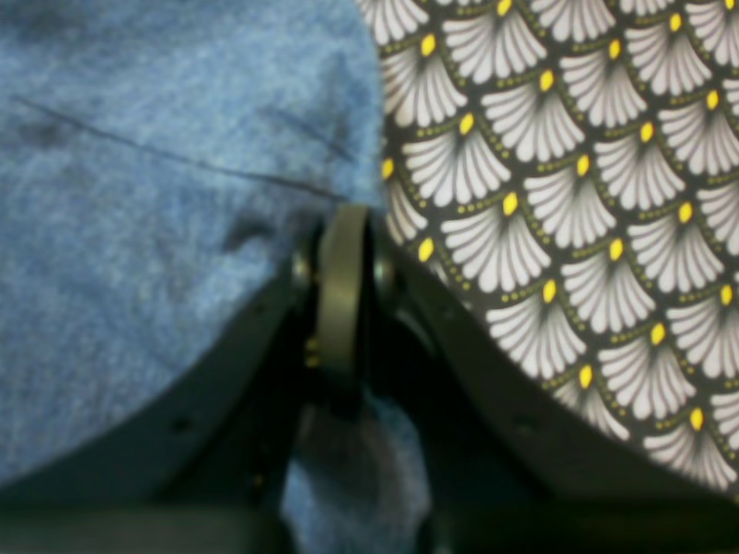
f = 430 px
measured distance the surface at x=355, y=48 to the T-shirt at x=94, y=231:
3.5 in.
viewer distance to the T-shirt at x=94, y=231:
4.4 in.
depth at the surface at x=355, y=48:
4.9 in.
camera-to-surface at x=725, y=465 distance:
5.3 in.
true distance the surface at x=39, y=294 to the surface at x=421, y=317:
4.0 in.
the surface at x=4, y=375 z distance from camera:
4.2 in.
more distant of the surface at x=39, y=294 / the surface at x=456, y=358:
The surface at x=39, y=294.
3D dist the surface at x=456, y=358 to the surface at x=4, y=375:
4.5 in.
